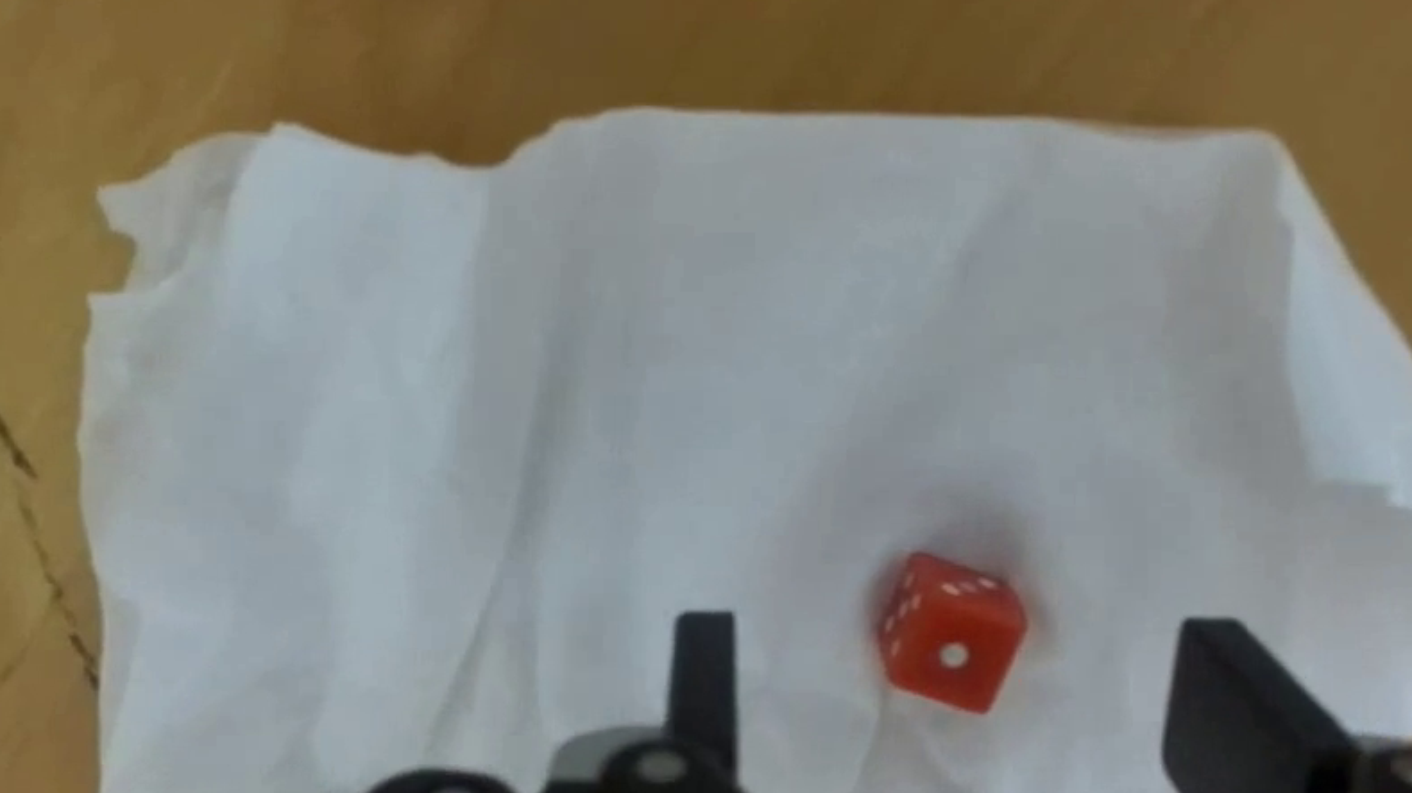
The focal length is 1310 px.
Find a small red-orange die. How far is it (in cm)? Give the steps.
Pixel: (949, 632)
Edges: (882, 611), (1016, 655)
Span in pixels = √((1016 - 882)² + (655 - 611)²) = 141 px
Real span ≈ 1.9 cm
Distance = focal length × real span / span in pixels = 1310 × 1.9 / 141 = 17.7 cm
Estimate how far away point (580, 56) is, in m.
0.16
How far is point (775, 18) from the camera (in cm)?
16.1
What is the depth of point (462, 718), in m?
0.19
